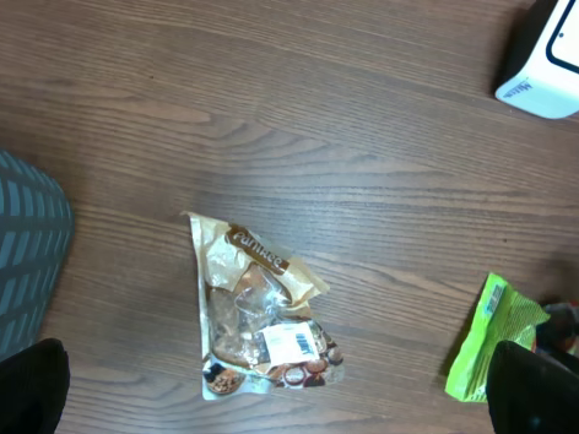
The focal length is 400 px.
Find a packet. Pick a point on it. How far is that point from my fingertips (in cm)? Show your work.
Where the fingertips would meet: pixel (269, 363), depth ≈ 9.5 cm
Packet: pixel (269, 350), depth ≈ 39.2 cm
Forward = object depth - fingertip depth = 39.2 - 9.5 = 29.7 cm
Right of the fingertips ≈ -0.3 cm
Down from the fingertips ≈ 9.2 cm
Distance = √(forward² + right² + down²) = √(29.7² + (-0.3)² + 9.2²) = 31.1 cm
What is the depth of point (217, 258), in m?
0.408
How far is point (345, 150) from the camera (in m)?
0.440
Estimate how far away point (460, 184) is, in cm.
45.3
